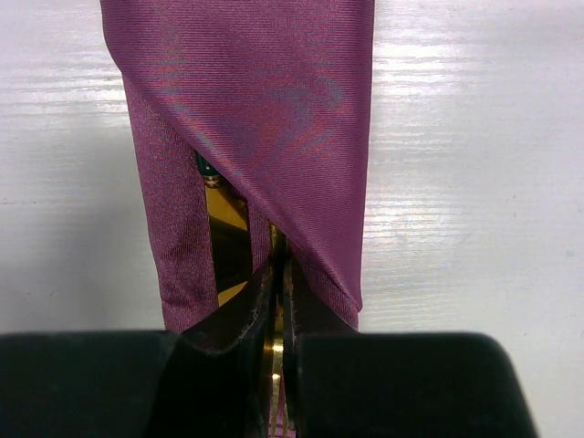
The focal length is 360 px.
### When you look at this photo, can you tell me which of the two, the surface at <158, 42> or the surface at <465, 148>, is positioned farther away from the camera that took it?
surface at <465, 148>

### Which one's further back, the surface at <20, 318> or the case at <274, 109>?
surface at <20, 318>

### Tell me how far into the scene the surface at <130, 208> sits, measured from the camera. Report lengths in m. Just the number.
0.147

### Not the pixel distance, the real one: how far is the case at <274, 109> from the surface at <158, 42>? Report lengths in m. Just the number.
0.043

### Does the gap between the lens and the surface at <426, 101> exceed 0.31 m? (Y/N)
N

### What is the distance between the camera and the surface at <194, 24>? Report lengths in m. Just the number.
0.114

